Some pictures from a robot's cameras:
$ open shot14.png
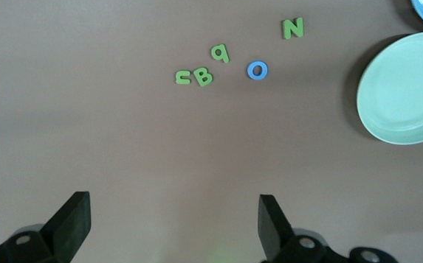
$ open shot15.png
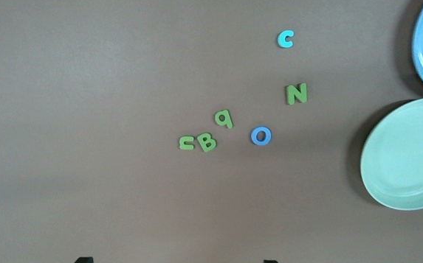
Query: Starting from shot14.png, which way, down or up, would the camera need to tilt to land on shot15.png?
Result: up
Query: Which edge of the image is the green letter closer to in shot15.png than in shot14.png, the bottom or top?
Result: bottom
